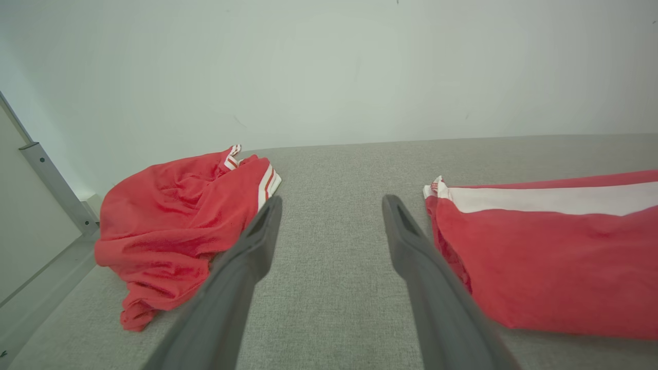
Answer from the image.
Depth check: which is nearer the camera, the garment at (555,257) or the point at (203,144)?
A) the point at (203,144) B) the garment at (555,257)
B)
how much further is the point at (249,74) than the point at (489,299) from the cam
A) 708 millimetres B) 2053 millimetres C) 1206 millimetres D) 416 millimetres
D)
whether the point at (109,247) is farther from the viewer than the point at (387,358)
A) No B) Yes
B)
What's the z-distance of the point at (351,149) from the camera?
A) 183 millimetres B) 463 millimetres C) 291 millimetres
B)
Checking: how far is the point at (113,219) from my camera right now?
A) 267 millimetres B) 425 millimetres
A)
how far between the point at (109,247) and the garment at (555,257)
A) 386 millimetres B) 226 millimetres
A)
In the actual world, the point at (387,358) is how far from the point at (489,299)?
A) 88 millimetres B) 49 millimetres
A)
